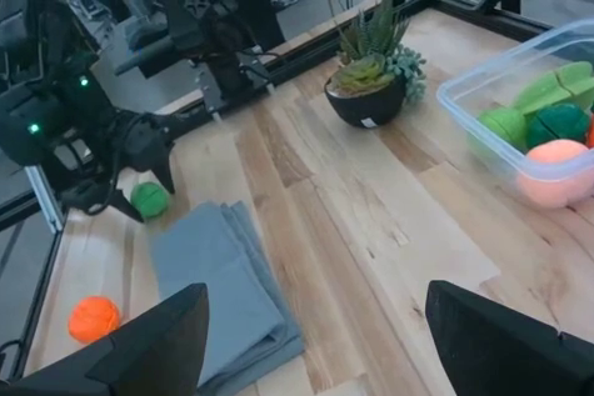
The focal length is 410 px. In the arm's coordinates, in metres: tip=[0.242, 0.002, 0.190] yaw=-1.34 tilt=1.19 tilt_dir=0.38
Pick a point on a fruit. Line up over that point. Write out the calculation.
Fruit: pixel (560, 123)
Spot straight below the gripper: below the image
Offset right in the image: about 0.184 m
Offset up in the image: about 0.244 m
Image right, in the arm's axes = (cos(yaw), sin(yaw)) = (cos(-1.34), sin(-1.34)) = (0.229, -0.973)
Image up, in the arm's axes = (-sin(yaw), cos(yaw)) = (0.973, 0.229)
Move = offset right * image right + offset up * image up = 0.184 * (0.229, -0.973) + 0.244 * (0.973, 0.229) = (0.280, -0.123) m
Goal = tip + move = (0.242, 0.002) + (0.280, -0.123) = (0.522, -0.121) m
Length of the move = sqrt(0.280^2 + (-0.123)^2) = 0.306 m
Lined up to begin with (within 0.02 m)? 0.306 >= 0.02, so no
